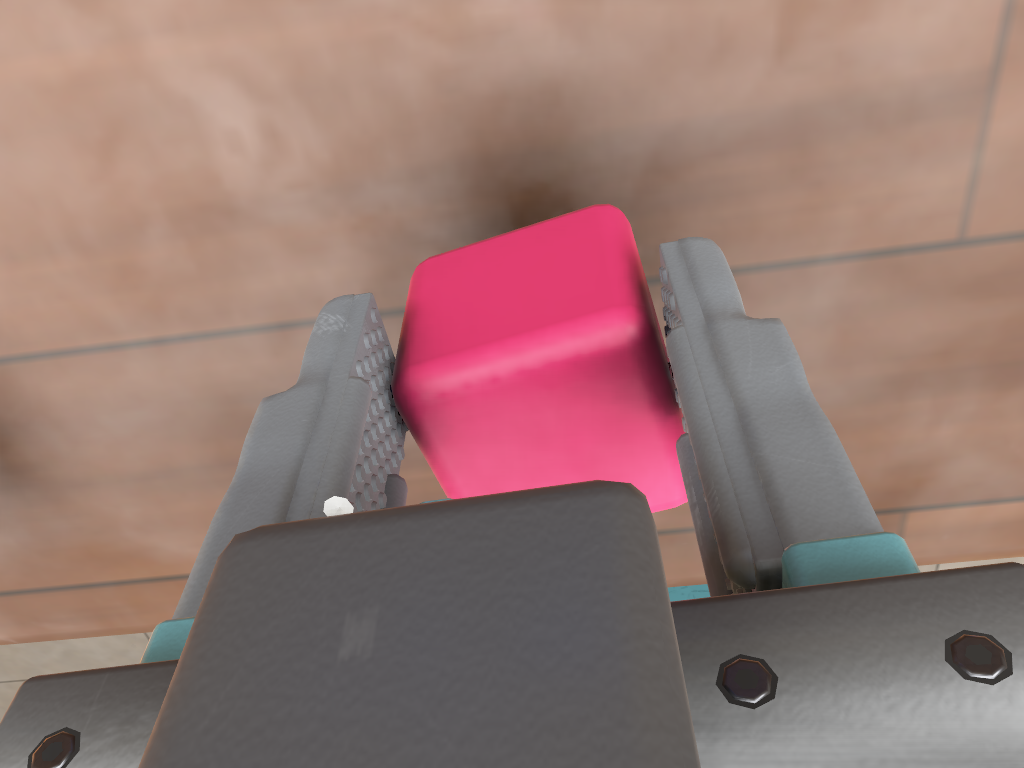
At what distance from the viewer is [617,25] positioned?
18.1 cm

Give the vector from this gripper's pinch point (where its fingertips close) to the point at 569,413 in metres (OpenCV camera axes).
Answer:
(0.008, 0.016, -0.011)

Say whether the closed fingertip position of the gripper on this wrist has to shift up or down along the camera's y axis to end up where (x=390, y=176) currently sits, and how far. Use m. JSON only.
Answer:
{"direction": "up", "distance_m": 0.041}

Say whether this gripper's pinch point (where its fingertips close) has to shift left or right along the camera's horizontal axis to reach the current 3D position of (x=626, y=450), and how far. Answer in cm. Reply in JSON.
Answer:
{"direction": "right", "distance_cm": 1.9}

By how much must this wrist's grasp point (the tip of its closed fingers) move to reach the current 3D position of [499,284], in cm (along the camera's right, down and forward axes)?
(-0.5, -0.9, 0.1)

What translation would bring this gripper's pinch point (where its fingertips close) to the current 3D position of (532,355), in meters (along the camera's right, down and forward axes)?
(0.001, 0.006, -0.017)

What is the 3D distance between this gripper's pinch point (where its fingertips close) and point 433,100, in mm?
69

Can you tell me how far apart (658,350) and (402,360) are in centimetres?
4.7

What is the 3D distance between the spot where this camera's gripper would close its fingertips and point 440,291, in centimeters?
2.0

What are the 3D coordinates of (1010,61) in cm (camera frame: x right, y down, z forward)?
(11.3, -7.3, 18.5)

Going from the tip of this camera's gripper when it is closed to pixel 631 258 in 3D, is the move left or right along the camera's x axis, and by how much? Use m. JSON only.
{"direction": "right", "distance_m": 0.020}

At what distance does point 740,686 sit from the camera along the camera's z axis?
0.065 m

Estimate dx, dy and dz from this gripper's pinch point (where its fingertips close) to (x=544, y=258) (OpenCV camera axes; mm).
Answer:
(4, -14, 3)

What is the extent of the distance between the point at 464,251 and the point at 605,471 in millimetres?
57

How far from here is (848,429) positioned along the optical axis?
25.1cm

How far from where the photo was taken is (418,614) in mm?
50

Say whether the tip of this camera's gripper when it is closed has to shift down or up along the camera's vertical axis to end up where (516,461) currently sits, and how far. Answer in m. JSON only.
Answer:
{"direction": "down", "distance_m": 0.025}

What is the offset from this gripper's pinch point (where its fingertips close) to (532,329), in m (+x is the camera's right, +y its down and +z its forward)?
(0.001, 0.001, -0.015)

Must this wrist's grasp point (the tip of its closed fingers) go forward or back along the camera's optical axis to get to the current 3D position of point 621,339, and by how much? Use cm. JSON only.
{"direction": "back", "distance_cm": 2.0}

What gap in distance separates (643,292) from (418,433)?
0.159ft
